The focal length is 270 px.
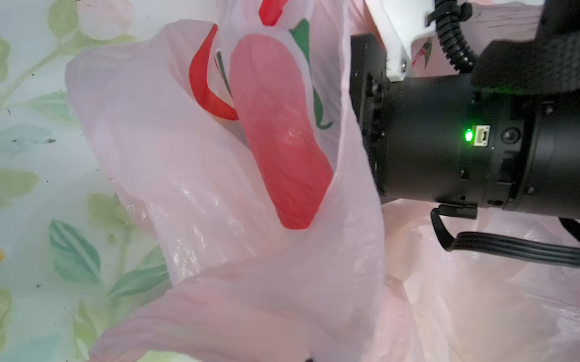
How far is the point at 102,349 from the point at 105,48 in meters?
0.204

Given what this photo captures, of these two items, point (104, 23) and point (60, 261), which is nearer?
point (60, 261)

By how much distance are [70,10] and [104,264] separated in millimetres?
192

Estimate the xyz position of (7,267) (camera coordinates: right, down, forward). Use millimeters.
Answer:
(-179, 52, 190)

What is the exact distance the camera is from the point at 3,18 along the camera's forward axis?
0.782 ft

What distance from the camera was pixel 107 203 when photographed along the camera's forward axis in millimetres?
212

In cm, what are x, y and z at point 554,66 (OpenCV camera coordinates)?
(6.7, -2.7, 6.6)

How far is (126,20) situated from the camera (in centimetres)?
25.8

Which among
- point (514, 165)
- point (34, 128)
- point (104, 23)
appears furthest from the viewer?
point (104, 23)

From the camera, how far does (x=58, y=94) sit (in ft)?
0.750

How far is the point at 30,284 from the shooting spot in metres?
0.189

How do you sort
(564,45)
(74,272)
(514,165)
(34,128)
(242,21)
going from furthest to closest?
1. (34,128)
2. (74,272)
3. (242,21)
4. (514,165)
5. (564,45)

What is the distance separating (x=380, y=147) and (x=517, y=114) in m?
0.047

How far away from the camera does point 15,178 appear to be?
0.677 ft

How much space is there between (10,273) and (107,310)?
61mm

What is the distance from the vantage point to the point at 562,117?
0.079 m

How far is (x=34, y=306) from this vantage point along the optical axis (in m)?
0.186

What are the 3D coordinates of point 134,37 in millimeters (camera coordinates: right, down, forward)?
(-126, -109, 254)

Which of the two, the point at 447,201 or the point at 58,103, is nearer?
the point at 447,201

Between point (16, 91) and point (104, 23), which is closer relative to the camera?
point (16, 91)

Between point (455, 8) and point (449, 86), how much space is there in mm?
43

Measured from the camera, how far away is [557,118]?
7.9 cm

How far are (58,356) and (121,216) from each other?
8.9cm
